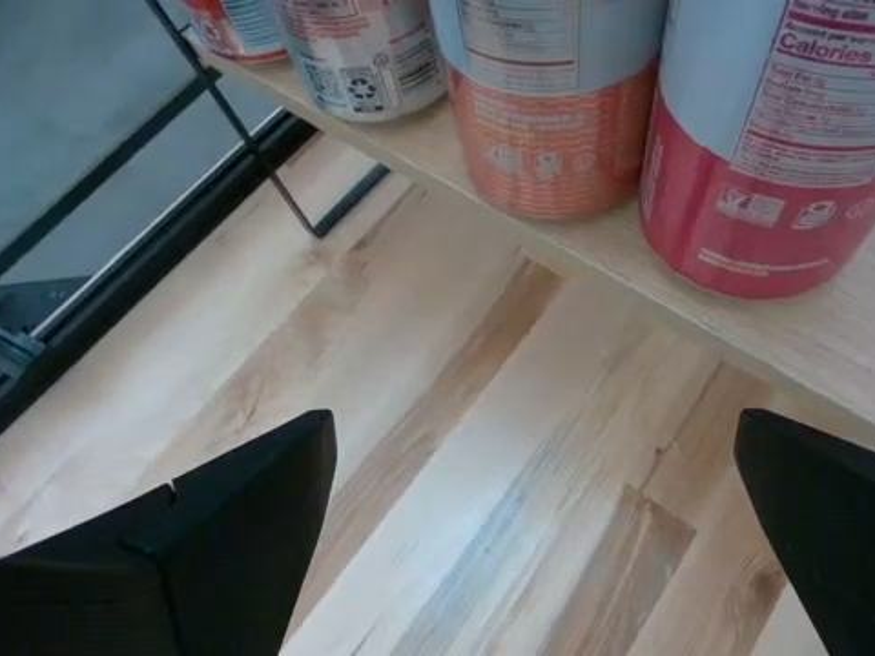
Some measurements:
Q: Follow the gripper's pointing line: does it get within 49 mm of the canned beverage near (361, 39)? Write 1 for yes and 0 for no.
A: 0
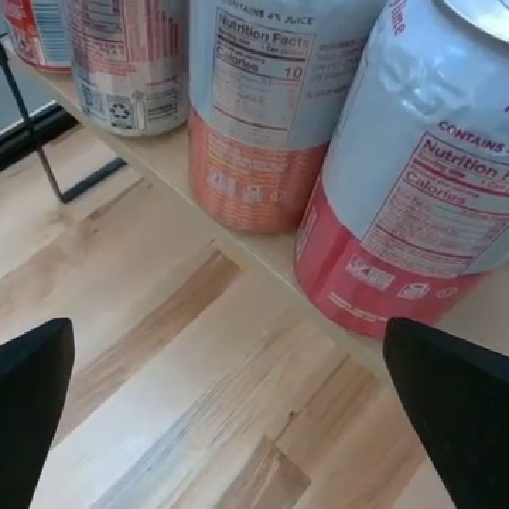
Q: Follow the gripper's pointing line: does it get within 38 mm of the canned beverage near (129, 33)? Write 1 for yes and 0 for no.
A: 0
